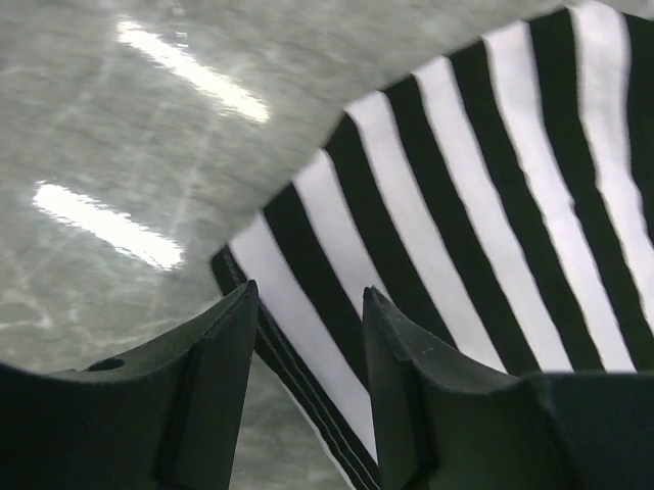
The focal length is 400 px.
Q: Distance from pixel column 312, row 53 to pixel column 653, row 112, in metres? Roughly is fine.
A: 0.20
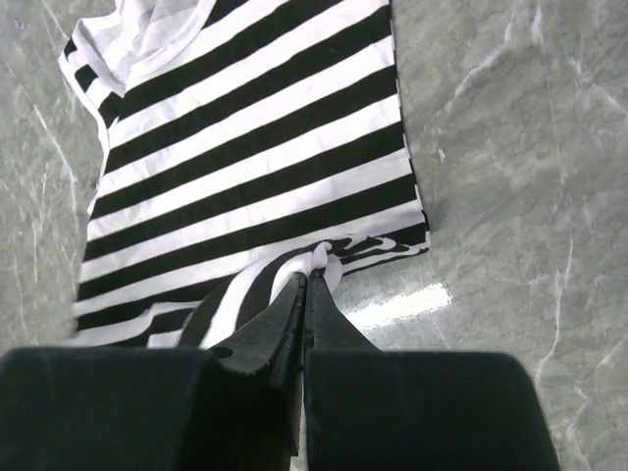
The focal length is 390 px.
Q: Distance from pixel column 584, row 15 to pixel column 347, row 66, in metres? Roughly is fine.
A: 0.15
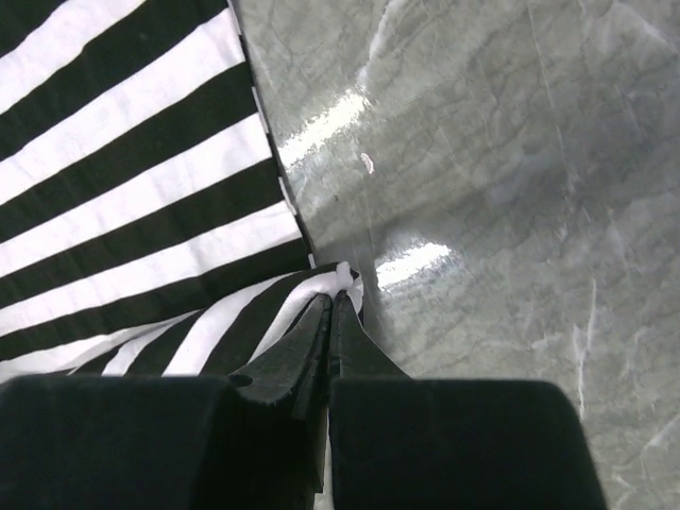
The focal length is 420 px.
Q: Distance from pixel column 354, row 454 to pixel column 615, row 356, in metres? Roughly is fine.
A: 0.18
